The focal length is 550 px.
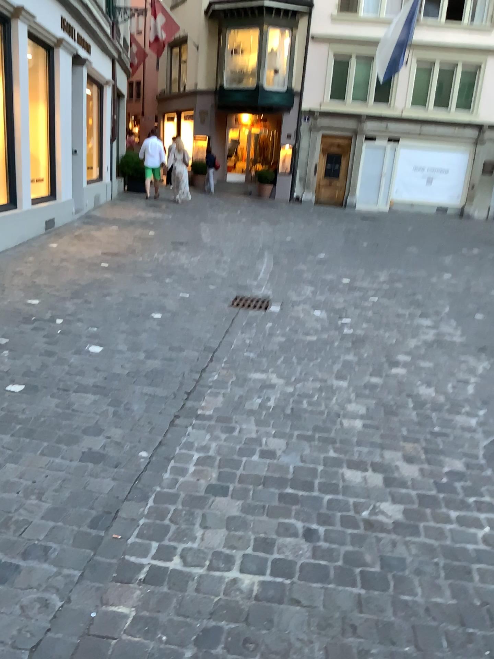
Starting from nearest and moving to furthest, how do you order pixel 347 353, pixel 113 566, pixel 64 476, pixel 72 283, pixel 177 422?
pixel 113 566 → pixel 64 476 → pixel 177 422 → pixel 347 353 → pixel 72 283

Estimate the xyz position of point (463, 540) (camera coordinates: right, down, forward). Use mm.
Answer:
(801, 806, 2023)

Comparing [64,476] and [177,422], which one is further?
[177,422]

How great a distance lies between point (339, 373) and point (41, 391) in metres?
1.80

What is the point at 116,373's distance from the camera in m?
3.31

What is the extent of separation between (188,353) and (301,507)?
1.81 m

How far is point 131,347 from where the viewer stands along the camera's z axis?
12.3ft

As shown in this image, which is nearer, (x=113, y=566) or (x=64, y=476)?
(x=113, y=566)

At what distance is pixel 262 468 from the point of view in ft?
8.01

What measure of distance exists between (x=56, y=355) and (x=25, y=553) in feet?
5.90

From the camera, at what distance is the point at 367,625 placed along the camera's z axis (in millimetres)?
1593

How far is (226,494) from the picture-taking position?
2240mm

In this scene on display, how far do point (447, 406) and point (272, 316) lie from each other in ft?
6.33

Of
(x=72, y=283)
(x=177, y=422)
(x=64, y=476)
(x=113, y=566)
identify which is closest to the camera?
(x=113, y=566)

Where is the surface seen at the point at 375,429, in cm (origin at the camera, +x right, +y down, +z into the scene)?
(66, 55, 280)

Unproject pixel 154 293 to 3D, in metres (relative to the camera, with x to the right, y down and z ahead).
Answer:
(-0.80, -0.25, 4.77)

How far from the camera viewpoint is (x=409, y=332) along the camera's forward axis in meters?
4.15

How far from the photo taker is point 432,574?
185cm

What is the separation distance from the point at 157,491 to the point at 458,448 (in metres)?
1.43

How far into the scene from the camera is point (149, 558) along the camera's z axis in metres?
1.85

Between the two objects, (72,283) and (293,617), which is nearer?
(293,617)

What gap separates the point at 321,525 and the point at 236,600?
505 mm

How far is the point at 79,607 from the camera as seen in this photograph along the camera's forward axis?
5.30 ft
